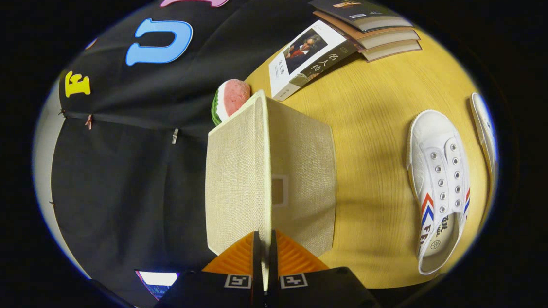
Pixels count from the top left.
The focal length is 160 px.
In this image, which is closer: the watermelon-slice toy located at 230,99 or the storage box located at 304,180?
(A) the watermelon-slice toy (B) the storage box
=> (B) the storage box
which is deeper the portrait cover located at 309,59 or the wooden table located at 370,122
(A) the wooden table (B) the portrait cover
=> (B) the portrait cover
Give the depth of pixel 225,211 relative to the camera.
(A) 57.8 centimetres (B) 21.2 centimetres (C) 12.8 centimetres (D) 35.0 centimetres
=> (B) 21.2 centimetres
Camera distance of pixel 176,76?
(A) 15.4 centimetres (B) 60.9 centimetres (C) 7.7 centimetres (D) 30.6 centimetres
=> (B) 60.9 centimetres
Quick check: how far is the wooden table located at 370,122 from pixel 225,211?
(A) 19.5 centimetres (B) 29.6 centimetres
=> (B) 29.6 centimetres
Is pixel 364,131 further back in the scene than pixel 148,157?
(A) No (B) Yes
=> (A) No
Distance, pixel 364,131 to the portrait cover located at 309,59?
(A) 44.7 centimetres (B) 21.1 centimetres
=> (B) 21.1 centimetres
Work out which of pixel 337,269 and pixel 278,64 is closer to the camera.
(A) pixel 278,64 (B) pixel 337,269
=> (B) pixel 337,269
